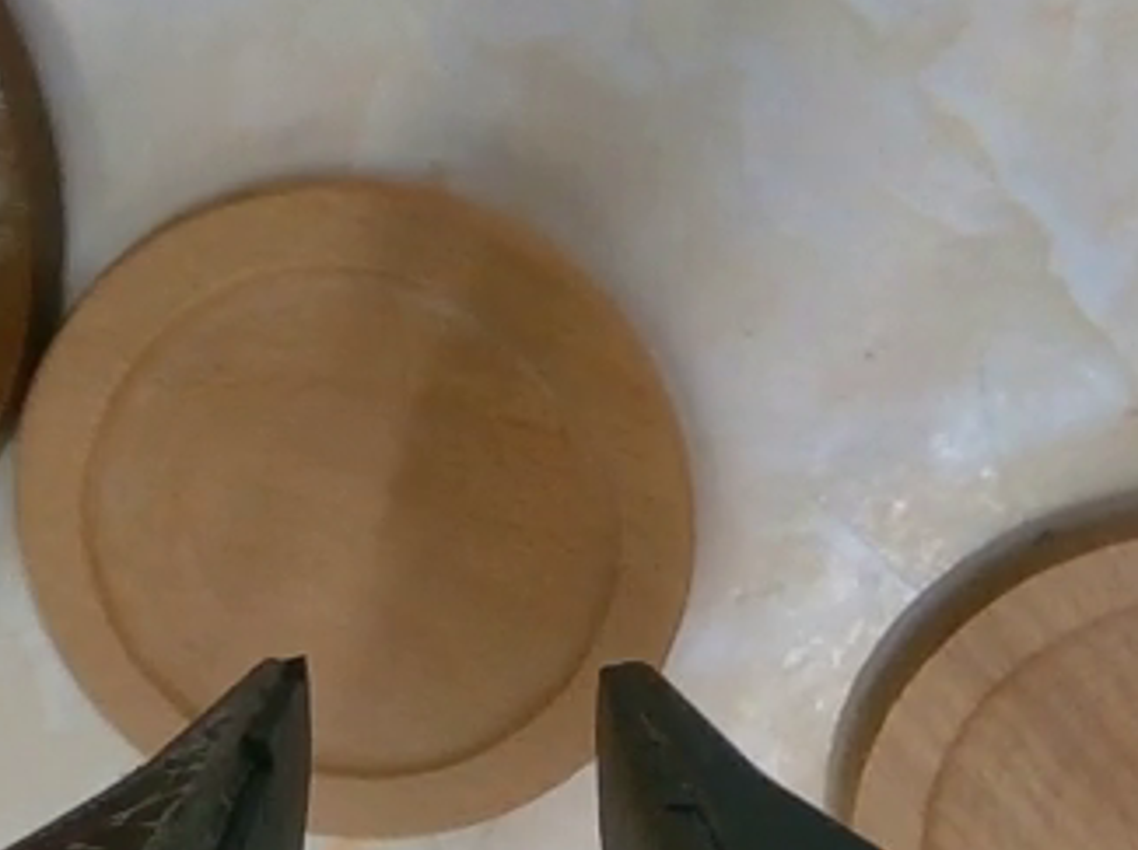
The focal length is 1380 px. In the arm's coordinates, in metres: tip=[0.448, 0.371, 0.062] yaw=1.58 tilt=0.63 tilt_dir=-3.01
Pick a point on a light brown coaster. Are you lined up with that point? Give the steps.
Light brown coaster: at (341, 428)
Where the gripper would land, going straight down: (476, 573)
Error right in the picture ≈ -0.018 m
Error up in the picture ≈ 0.019 m
Picture right, in the arm's axes = (cos(yaw), sin(yaw)) = (cos(1.58), sin(1.58)) = (-0.009, 1.000)
Picture up, in the arm's axes = (-sin(yaw), cos(yaw)) = (-1.000, -0.009)
Move = error right × picture right + error up × picture up = -0.018 × (-0.009, 1.000) + 0.019 × (-1.000, -0.009) = (-0.019, -0.018) m
New position = tip + move = (0.448, 0.371) + (-0.019, -0.018) = (0.429, 0.353) m
Length of the move = √((-0.019)² + (-0.018)²) = 0.026 m
Lined up (within 0.02 m)? 0.026 ≥ 0.02, so no
